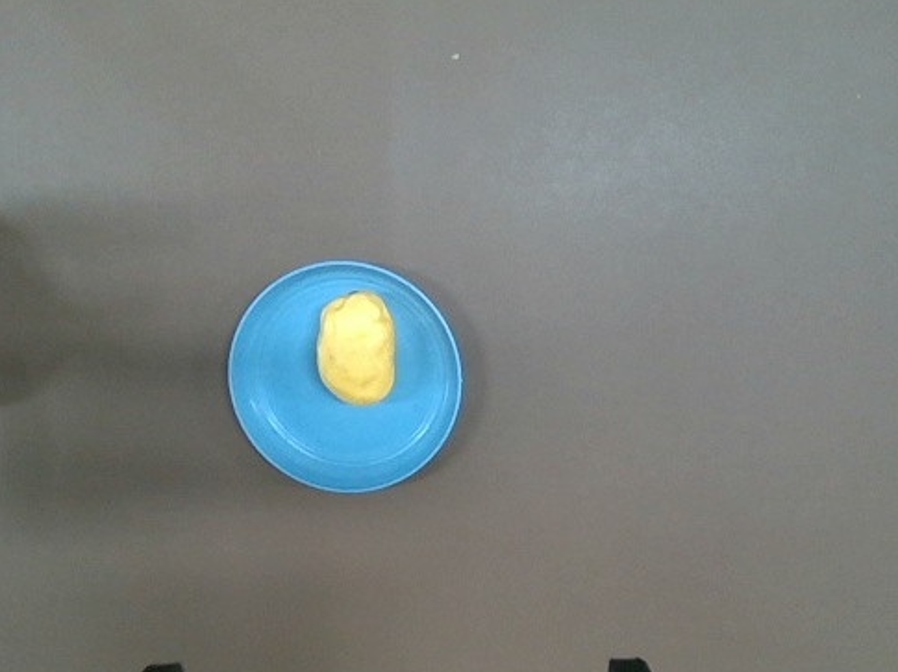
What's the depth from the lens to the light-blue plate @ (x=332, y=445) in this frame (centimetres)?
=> about 63.1 centimetres
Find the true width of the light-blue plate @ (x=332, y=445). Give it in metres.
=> about 0.199 metres
